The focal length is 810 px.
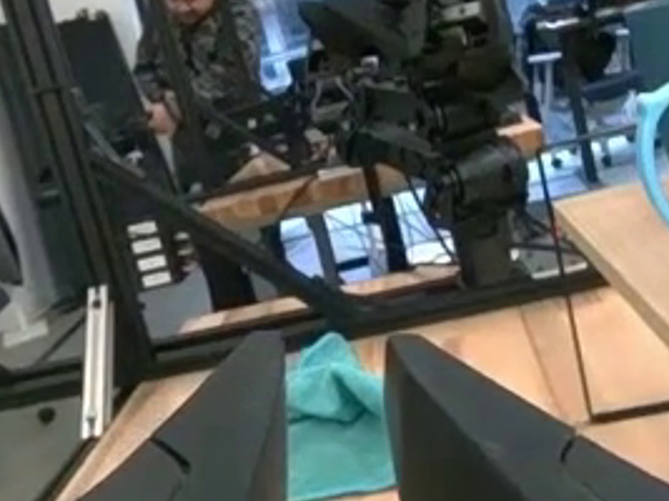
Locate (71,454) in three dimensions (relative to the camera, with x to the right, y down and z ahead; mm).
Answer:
(-228, 177, 698)

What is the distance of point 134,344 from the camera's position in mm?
831

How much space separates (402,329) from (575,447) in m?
0.726

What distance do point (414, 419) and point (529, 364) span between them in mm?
578

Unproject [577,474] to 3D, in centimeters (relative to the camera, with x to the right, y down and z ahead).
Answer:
(2.1, 1.9, 7.2)

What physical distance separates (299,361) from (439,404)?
26.32 inches

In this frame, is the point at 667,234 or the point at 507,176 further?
the point at 507,176

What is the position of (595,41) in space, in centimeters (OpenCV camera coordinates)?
(146.2, -118.2, 468.9)

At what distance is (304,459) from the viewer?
57.5 centimetres

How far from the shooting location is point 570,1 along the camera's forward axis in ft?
14.952

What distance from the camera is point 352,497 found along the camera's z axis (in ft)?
1.719

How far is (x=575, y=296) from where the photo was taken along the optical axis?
0.765 m

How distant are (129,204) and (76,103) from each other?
11.1 centimetres

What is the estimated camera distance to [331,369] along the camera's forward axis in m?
0.620

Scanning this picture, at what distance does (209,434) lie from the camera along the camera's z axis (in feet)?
0.245

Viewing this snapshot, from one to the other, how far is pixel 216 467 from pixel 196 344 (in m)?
0.813

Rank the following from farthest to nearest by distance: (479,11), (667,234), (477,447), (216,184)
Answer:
(216,184), (479,11), (667,234), (477,447)

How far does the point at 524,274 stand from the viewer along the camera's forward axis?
31.14 inches

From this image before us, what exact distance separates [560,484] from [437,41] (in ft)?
1.824

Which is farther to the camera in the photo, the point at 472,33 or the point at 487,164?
the point at 487,164

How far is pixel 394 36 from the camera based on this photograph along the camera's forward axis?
59.4 centimetres

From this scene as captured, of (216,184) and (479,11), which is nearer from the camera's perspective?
(479,11)

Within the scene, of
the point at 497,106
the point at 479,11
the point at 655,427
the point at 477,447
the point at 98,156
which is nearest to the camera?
the point at 477,447
